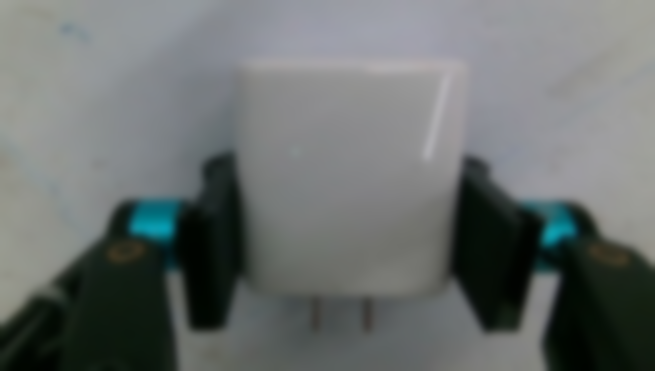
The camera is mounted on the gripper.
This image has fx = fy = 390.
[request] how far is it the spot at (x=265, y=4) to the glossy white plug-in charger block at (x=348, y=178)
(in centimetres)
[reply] 5.2 cm
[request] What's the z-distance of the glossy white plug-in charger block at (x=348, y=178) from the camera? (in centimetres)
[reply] 7.0 cm
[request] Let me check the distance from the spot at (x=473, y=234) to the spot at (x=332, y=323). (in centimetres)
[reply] 5.8 cm
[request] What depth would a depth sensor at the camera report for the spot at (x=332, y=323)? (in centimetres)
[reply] 11.5 cm
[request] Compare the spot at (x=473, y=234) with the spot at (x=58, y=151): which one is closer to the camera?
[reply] the spot at (x=473, y=234)
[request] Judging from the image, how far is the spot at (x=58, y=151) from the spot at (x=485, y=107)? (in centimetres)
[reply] 11.3 cm
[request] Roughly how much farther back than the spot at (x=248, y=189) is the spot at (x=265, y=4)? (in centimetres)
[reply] 2.1 cm
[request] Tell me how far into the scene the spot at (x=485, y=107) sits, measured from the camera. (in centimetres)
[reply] 10.1 cm
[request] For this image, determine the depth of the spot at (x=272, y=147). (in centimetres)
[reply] 6.9 cm
